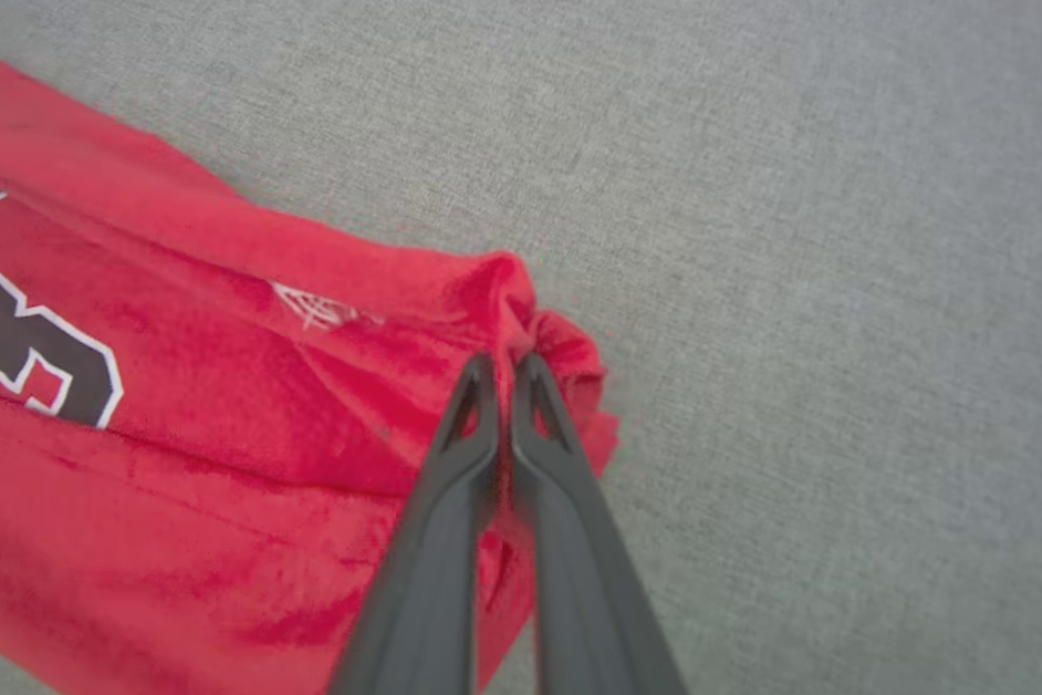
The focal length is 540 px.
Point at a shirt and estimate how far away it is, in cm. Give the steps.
Location: (125, 390)
Edge pixels: (18, 662), (216, 177)
Size in the image = √((216 − 18)² + (662 − 177)²) = 524 px
True size ≈ 15.7 cm
Distance from the camera = focal length × true size / size in the image = 540 × 15.7 / 524 = 16.2 cm
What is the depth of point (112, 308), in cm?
17.3
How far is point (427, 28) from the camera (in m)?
0.20
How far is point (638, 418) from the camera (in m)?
0.16
